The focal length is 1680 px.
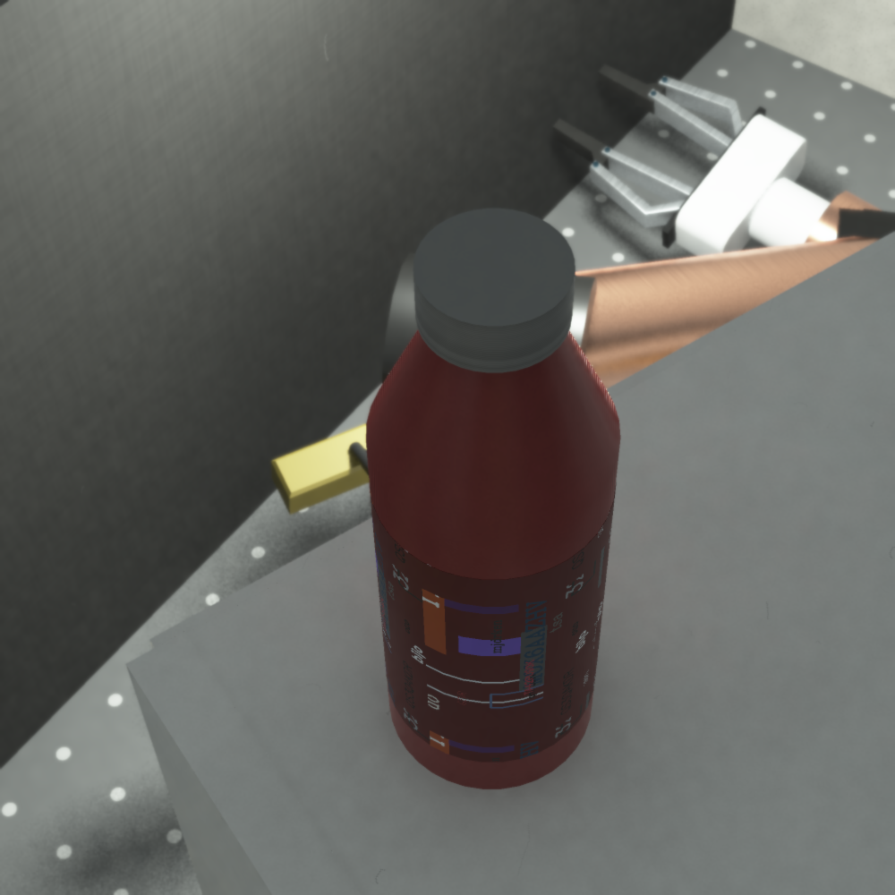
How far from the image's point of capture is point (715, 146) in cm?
128.4

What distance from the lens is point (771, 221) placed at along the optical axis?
1234 millimetres

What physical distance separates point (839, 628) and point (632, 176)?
877 millimetres

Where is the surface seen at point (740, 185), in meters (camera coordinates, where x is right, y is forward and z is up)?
(0.217, 1.241, 0.194)

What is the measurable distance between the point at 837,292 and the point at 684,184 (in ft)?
2.48

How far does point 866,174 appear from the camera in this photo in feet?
4.76

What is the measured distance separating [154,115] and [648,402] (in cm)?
50.4

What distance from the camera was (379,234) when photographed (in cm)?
119.8

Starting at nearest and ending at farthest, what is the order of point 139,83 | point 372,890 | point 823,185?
point 372,890 < point 139,83 < point 823,185

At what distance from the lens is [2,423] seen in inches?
36.97

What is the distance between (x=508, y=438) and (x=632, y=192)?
97.3 centimetres

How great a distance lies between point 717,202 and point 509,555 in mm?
941

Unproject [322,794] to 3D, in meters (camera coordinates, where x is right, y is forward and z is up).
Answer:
(-0.031, 0.422, -0.087)

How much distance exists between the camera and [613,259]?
54.85 inches

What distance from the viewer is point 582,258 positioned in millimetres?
1395

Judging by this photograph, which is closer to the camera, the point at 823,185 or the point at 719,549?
the point at 719,549

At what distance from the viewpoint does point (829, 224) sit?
120.6 centimetres

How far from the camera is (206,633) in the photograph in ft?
1.48

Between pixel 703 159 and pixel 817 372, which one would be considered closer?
pixel 817 372

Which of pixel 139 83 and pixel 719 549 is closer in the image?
pixel 719 549

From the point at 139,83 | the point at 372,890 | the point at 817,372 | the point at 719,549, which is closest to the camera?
the point at 372,890

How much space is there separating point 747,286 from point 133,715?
50.0 centimetres

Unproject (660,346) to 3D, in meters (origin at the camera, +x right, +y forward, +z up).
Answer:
(0.129, 1.014, 0.061)
